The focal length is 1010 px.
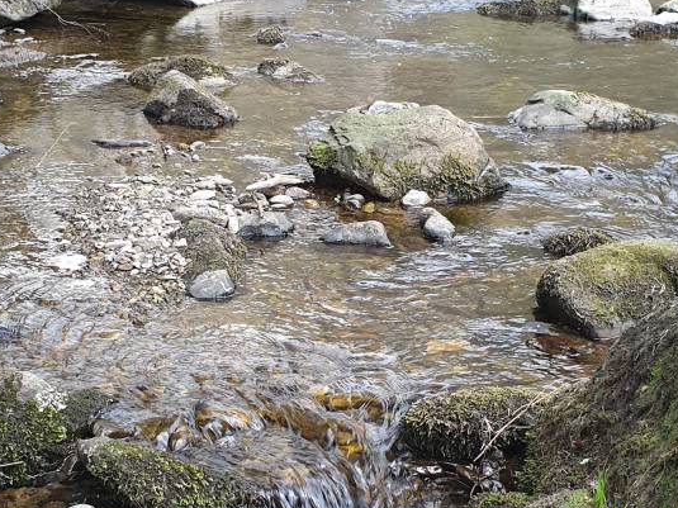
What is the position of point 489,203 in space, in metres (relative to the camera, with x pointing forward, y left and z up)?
(6.40, -0.96, 0.32)

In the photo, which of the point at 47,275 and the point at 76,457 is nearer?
the point at 76,457

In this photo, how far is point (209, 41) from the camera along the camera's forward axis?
10.5 m

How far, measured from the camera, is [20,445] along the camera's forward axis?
11.7 feet

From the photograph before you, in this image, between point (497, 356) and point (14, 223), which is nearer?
point (497, 356)

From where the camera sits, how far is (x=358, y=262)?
5479mm

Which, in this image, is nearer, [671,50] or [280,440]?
[280,440]

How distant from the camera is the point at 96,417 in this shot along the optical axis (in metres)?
3.82

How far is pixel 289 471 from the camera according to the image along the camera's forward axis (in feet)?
11.7

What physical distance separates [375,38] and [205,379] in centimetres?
711

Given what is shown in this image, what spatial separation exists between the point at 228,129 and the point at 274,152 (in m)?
0.67

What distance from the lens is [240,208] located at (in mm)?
6087

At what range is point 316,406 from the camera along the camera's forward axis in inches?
159

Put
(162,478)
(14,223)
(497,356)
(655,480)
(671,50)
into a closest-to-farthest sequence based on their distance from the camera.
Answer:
(655,480) → (162,478) → (497,356) → (14,223) → (671,50)

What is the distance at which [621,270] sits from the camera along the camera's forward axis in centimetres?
480

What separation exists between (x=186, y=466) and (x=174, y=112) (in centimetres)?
473

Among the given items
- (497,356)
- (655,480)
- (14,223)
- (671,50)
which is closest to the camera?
(655,480)

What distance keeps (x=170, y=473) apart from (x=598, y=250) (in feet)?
8.30

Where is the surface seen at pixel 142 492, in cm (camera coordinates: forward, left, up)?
(333, 63, -77)

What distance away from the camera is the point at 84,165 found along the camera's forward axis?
6.77 meters

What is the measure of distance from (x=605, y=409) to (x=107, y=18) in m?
9.42

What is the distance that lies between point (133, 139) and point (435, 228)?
2605 millimetres

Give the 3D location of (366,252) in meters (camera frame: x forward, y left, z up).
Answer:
(5.62, -0.16, 0.01)
